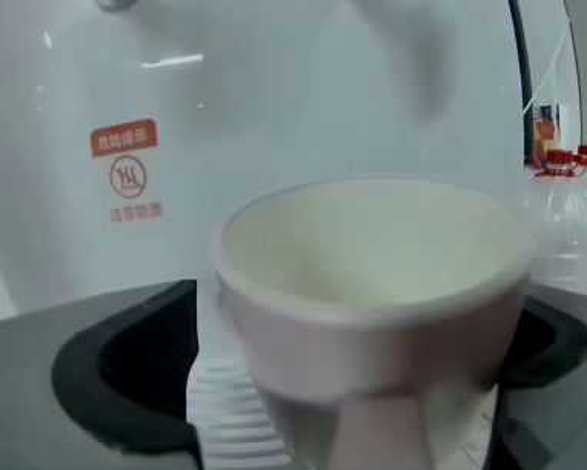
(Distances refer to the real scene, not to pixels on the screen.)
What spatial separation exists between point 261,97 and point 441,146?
92 mm

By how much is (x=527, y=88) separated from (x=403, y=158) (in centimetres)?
125.8

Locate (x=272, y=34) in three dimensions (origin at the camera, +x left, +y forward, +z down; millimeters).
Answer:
(13, 73, -80)

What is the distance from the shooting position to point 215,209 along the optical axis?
0.10 metres

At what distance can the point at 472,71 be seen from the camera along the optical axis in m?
0.07

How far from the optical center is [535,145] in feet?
1.79

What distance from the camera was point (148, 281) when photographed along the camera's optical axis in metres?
0.11

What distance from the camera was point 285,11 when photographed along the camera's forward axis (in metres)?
0.07

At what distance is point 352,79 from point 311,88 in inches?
0.78

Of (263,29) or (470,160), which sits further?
(470,160)

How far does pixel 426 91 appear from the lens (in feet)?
0.29

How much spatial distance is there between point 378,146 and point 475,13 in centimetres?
9.4

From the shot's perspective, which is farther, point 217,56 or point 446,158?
point 446,158

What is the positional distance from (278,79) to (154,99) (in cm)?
5.2

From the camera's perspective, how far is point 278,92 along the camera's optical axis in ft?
0.28

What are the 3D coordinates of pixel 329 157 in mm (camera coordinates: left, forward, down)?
(-15, 97, -34)

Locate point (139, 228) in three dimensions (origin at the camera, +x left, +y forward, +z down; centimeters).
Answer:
(6.8, 9.8, 0.0)

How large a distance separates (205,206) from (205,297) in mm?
54

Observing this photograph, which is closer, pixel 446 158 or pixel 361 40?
pixel 361 40

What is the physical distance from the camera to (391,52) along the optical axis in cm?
7.9

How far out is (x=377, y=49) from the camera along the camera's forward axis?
0.08 metres
